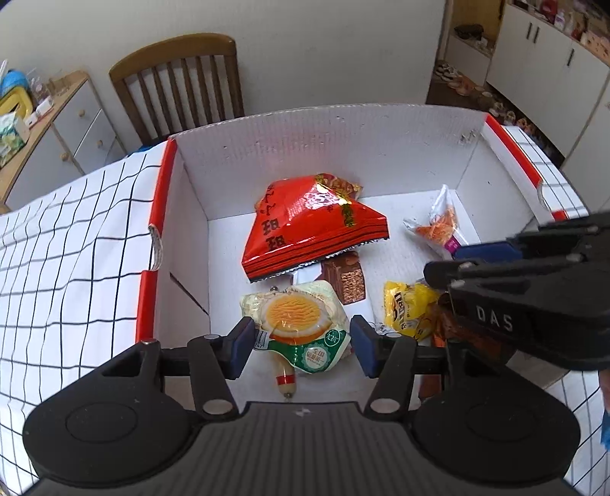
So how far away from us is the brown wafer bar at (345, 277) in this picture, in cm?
It's 20.2 cm away.

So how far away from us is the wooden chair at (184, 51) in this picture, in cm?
It's 62.9 cm away.

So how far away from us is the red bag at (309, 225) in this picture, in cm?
It's 19.0 cm away.

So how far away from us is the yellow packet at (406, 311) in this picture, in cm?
It's 19.2 cm away.

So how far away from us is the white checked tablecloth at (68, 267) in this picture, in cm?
It's 24.7 cm away.

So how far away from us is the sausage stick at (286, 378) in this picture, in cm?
It's 18.1 cm away.

